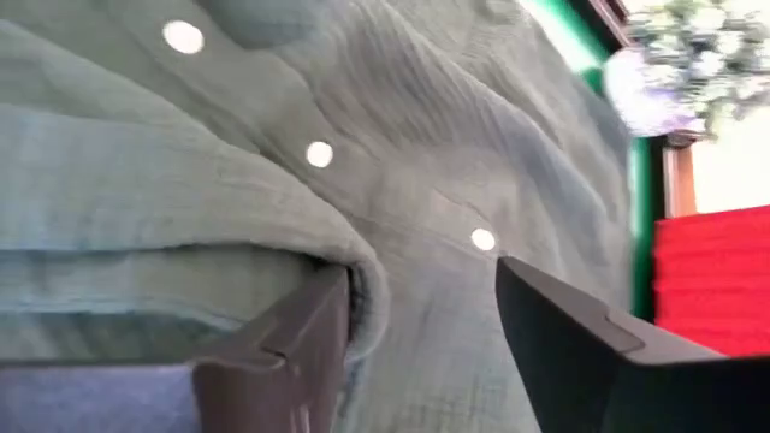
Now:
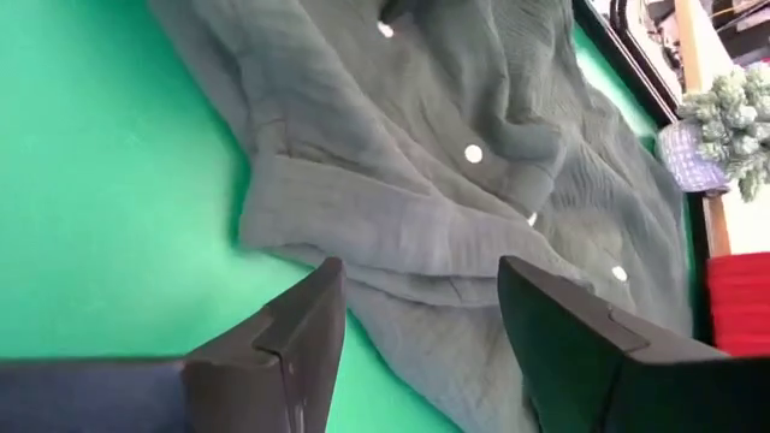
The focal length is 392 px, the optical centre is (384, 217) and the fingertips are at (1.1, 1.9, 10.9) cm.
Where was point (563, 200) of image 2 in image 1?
[405, 131]
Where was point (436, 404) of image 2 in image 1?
out of view
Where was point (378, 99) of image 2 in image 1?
out of view
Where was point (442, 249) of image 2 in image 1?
out of view
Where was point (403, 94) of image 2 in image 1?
out of view
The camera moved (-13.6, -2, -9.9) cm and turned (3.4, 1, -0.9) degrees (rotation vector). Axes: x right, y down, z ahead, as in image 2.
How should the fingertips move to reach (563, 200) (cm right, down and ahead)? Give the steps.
Match in image 1: (405, 131)
Lens distortion: small
Corrected for the turn = (405, 131) rotated by (-3.4, -1, 0.9) degrees = (399, 155)
Parallax in x = 399 - 563 = -164 px
Pixels from centre = 399 - 384 = 15 px
Depth = (focal length * move right - pixels from centre * move ahead) / parallax = (392 * (-13.6) - 15 * (-9.9)) / (-164) = (-5331.2 - (-148.5)) / (-164) = -5182.7 / (-164) = 31.6 cm
Right of the camera = (x - centre x) * depth / focal length = (563 - 384) * 31.6 / 392 = 14.4 cm
Down from the camera = (y - centre y) * depth / focal length = (200 - 217) * 31.6 / 392 = -1.4 cm
From the fingertips = (right, down, depth) - fingertips = (14.4, -1.4, 31.6) - (1.1, 1.9, 10.9) = (13.3, -3.3, 20.7) cm
Is that point where the fingertips would close? no
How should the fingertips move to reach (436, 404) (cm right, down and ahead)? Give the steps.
Match in image 1: out of view, so can't triangulate
Estimated depth: about 20.0 cm
Right of the camera = (x - centre x) * depth / focal length = (436 - 384) * 20.0 / 392 = 2.7 cm
Down from the camera = (y - centre y) * depth / focal length = (404 - 217) * 20.0 / 392 = 9.5 cm
From the fingertips = (right, down, depth) - fingertips = (2.7, 9.5, 20.0) - (1.1, 1.9, 10.9) = (1.6, 7.6, 9.1) cm
Is that point where the fingertips would close? no
